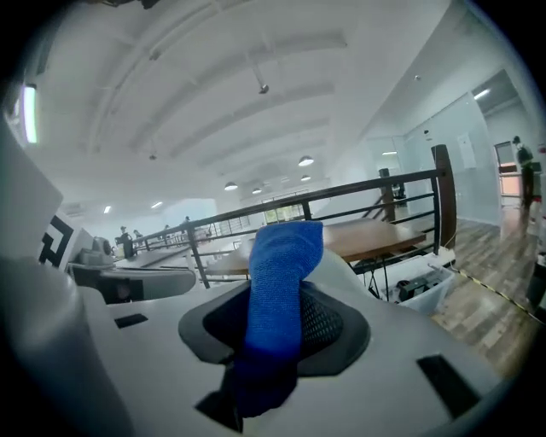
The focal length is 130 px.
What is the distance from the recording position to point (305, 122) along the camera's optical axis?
11.187ft

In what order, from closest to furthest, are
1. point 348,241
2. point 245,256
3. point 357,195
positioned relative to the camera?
1. point 348,241
2. point 245,256
3. point 357,195

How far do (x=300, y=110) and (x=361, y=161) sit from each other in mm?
2152

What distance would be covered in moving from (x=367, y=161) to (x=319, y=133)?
216.9 cm

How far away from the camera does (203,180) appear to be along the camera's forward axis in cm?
520.8

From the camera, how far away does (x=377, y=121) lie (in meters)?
1.652

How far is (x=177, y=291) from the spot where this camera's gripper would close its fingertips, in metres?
0.104

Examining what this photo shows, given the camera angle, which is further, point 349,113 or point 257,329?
point 349,113

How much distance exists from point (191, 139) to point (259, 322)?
15.264ft

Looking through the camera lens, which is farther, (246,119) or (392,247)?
(246,119)

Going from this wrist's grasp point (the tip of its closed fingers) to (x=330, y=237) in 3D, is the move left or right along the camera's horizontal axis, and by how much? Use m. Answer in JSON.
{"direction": "right", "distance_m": 0.313}

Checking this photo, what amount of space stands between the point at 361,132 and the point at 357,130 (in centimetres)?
10.8

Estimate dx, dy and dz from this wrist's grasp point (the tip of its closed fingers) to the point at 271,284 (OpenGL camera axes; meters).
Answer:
(0.006, 0.008, 0.024)

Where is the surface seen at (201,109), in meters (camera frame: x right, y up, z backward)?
(-1.704, 2.592, -2.306)

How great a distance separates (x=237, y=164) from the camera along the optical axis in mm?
5168

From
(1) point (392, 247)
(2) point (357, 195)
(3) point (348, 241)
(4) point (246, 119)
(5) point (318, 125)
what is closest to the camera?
(1) point (392, 247)

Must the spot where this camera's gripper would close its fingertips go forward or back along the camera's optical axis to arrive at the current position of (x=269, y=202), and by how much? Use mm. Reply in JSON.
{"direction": "forward", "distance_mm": 1017}

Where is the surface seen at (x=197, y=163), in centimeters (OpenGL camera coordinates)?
(-296.0, 214.6, -441.4)

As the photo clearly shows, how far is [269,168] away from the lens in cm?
544.4

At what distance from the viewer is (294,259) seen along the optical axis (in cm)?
9.6

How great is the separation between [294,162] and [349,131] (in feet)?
9.057

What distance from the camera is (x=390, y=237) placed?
422mm

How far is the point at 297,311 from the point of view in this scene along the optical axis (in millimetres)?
76

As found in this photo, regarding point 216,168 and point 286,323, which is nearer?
point 286,323

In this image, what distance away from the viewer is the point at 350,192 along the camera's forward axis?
964 mm

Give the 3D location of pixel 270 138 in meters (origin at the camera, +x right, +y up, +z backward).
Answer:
(-0.111, 2.704, -3.985)

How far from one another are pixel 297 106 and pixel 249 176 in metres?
3.632
